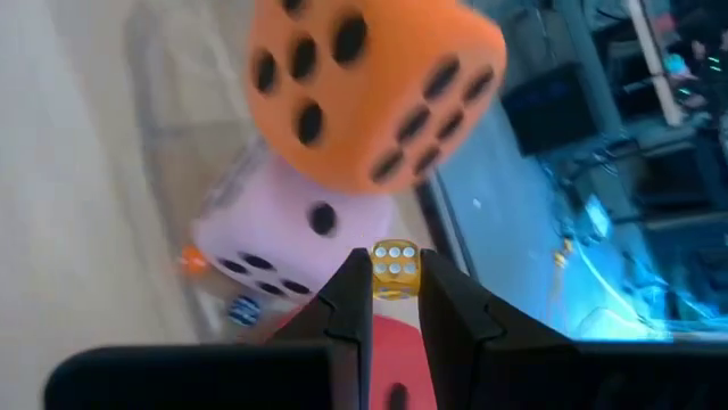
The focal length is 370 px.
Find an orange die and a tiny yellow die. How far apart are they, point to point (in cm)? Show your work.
Orange die: pixel (372, 75), depth ≈ 11.9 cm
Tiny yellow die: pixel (395, 254), depth ≈ 10.6 cm
Offset across the image ≈ 5.6 cm
Depth offset = 11.9 - 10.6 = 1.3 cm
Distance = sqrt(offset across the image^2 + depth offset^2) = sqrt(5.6^2 + 1.3^2) = 5.7 cm
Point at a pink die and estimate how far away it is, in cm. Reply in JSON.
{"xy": [279, 229], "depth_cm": 16.9}
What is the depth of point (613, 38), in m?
2.19
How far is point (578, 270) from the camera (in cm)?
258.7
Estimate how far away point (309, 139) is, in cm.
14.6
